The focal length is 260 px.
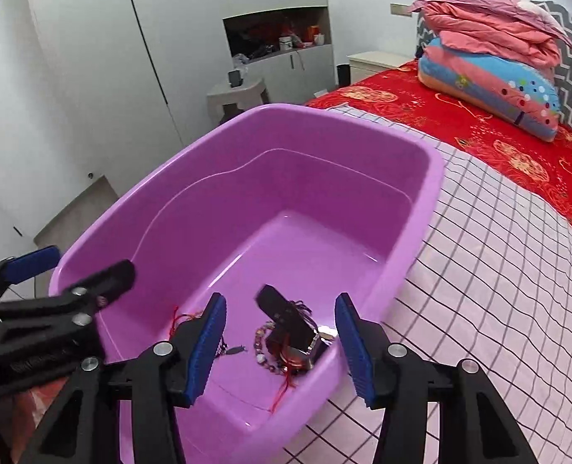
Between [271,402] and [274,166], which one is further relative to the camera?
[274,166]

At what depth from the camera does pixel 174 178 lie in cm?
26.4

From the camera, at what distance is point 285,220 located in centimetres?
42.5

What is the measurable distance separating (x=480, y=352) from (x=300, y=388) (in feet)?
0.98

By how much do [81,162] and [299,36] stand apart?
2089mm

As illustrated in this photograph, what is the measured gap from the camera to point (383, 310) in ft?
0.41

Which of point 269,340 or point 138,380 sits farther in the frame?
point 269,340

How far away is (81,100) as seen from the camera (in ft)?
2.90

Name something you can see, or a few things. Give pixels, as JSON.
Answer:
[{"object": "pink checked sheet", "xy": [508, 290]}]

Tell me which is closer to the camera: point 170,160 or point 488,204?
point 170,160

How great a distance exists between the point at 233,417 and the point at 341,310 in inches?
9.33

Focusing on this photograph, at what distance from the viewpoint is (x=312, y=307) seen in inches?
12.68

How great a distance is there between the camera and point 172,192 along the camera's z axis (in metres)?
0.27

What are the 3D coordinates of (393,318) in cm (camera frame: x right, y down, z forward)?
(14.0, 11.0, 29.6)

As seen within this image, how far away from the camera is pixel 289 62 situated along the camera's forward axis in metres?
1.66

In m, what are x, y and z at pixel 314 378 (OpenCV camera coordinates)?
(0.014, 0.070, 0.107)

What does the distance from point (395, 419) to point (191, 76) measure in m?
1.67

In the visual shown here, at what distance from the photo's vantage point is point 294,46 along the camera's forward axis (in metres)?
1.72
